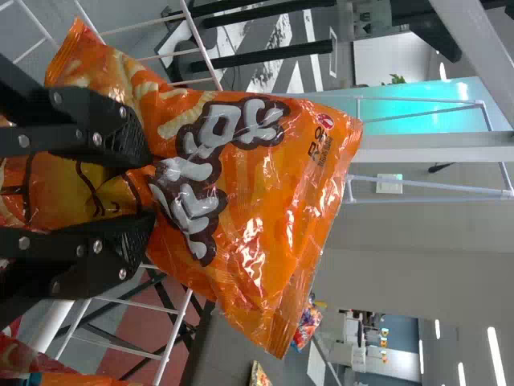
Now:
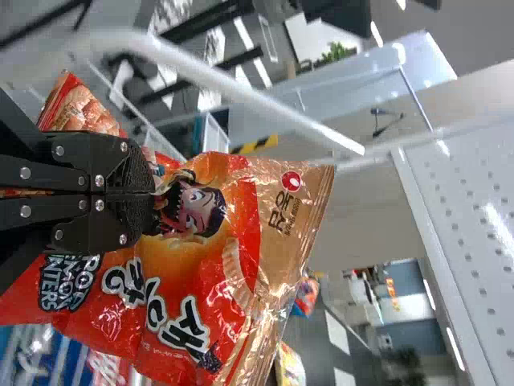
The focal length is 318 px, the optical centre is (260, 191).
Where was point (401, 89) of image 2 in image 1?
[475, 127]
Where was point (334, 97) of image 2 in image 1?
[395, 118]
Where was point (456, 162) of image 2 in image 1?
out of view
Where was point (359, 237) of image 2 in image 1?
[380, 277]
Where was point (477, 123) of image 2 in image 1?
out of view
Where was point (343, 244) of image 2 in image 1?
[359, 280]
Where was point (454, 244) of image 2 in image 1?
out of view
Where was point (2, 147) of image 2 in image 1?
on the gripper
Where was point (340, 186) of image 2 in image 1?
[376, 214]
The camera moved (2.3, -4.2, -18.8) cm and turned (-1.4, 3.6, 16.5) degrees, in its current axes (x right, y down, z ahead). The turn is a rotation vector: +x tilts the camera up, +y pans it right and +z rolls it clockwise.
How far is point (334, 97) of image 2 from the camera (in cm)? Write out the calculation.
In image 1: (395, 118)
Lens distortion: small
Without the rotation = (395, 118) rotated by (1.4, -3.6, -16.5) degrees = (346, 79)
Parallax in y = 79 − 97 = -18 px
Pixels from centre = 79 − 191 = -112 px
Depth = (focal length × move down − pixels from centre × move ahead) / parallax = (318 × (-4.2) − (-112) × (-18.8)) / (-18) = (-1335.6 − 2105.6) / (-18) = -3441.2 / (-18) = 191.2 cm
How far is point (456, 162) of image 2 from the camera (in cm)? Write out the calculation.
In image 1: out of view, so can't triangulate
Depth by eye ≈ 33.7 cm
